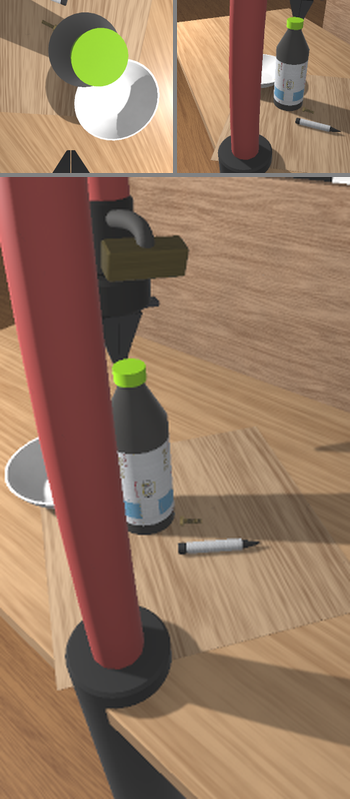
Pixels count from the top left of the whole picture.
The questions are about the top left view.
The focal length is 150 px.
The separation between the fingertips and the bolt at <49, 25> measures 18 cm.
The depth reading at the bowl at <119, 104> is 29 cm.
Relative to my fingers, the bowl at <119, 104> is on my right.
